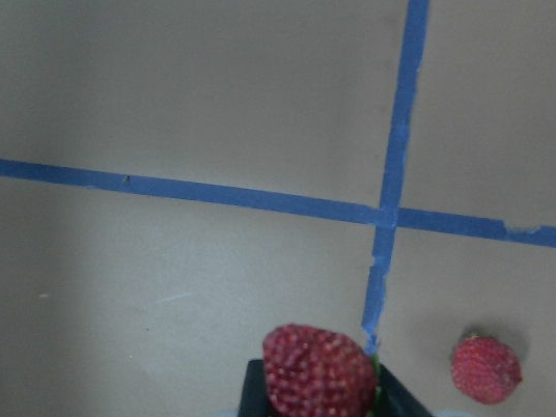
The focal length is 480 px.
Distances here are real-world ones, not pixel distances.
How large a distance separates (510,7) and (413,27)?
4.2 centimetres

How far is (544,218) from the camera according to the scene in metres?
0.223

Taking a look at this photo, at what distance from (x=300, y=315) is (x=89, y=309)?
0.122m

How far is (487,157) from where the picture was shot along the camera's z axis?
22.2 centimetres

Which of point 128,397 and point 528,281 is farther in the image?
point 128,397

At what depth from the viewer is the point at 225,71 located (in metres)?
0.238

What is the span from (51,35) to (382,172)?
7.22 inches

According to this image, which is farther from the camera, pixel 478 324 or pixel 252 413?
pixel 478 324

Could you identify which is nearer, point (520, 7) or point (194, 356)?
point (520, 7)

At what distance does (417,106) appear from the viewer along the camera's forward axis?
0.224 metres

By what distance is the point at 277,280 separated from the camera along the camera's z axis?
0.252 m

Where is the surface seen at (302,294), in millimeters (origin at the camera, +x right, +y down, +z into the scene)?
(13, 45, 251)

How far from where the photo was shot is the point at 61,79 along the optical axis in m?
0.254

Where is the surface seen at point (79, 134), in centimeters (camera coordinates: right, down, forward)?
(-10.6, -4.0, 25.8)

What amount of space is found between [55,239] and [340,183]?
163 mm

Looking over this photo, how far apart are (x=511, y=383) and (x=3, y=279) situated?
0.910ft

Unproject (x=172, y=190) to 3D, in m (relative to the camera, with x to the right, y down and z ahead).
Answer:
(-0.055, -0.010, 0.254)

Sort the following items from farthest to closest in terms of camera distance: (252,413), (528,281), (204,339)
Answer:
1. (204,339)
2. (528,281)
3. (252,413)

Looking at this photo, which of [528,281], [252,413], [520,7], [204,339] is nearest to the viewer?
[252,413]

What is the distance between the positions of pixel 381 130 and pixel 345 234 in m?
0.054

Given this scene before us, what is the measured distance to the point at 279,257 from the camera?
9.83 inches

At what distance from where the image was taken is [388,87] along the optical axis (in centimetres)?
22.5

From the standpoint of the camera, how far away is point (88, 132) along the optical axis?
257 mm
